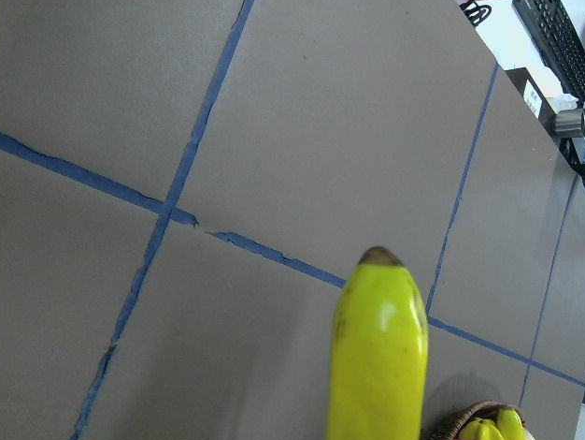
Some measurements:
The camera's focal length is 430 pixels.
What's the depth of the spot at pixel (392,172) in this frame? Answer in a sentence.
From the lens, the spot at pixel (392,172) is about 20.3 inches away.
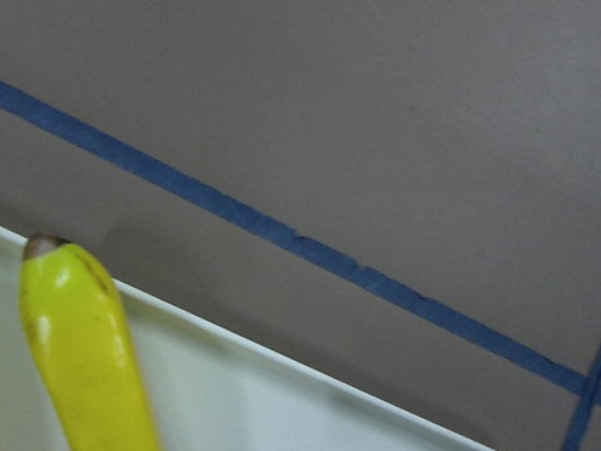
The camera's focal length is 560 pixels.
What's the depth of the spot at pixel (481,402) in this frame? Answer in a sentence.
From the lens, the spot at pixel (481,402) is about 10.3 inches away.
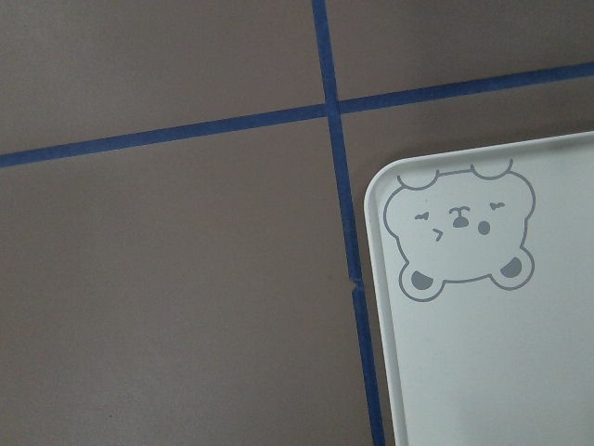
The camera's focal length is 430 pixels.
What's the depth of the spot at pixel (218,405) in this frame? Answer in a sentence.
From the lens, the spot at pixel (218,405) is about 13.8 inches away.
